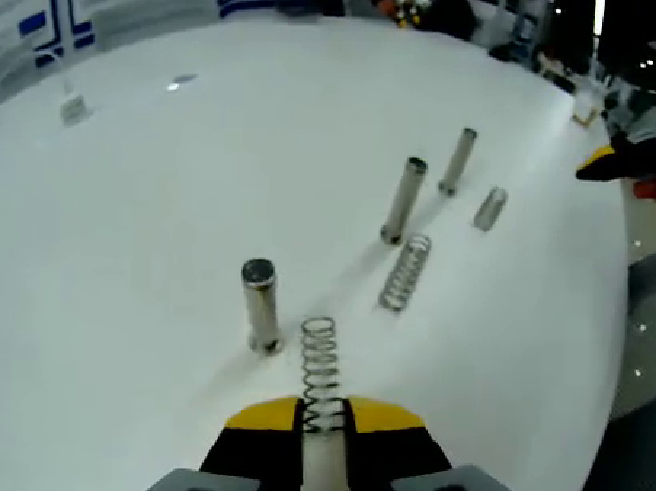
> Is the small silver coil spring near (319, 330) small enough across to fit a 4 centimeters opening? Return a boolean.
True
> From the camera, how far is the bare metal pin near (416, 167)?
15.1 centimeters.
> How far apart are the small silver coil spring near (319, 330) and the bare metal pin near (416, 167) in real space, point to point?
9.8 centimeters.
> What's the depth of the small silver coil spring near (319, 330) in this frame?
15.1 centimeters.
